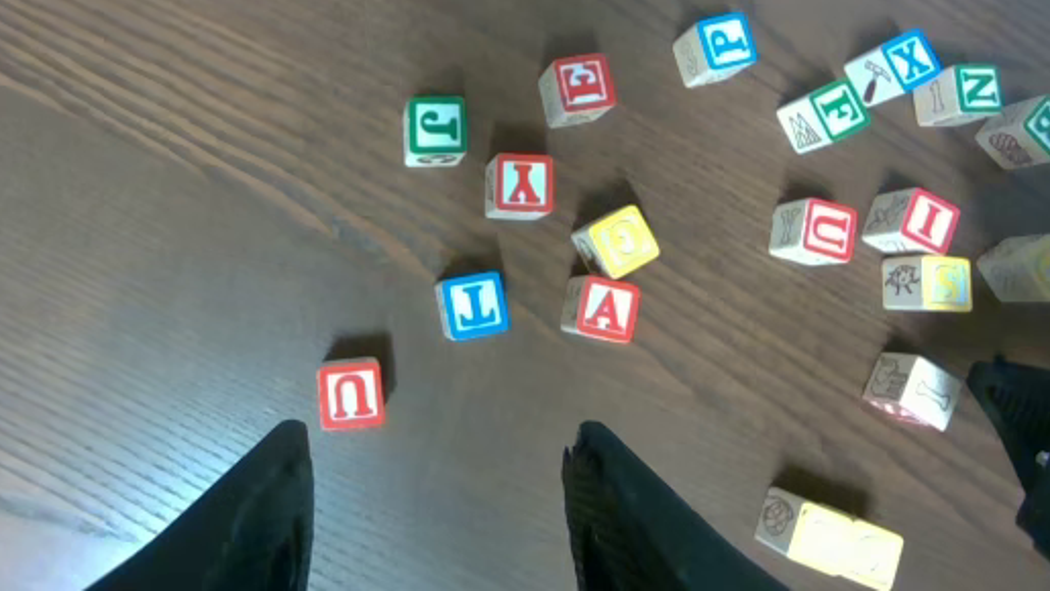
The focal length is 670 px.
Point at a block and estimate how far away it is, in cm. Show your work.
Position in the image: (602, 306)
Edge pixels: (595, 340), (607, 280)
Apparent size = √((607 - 595)² + (340 - 280)²) = 61 px
True size ≈ 3.1 cm
Depth = focal length · true size / apparent size = 670 · 3.1 / 61 = 34.0 cm
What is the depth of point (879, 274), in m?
0.394
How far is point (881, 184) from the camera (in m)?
0.401
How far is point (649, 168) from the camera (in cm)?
38.5
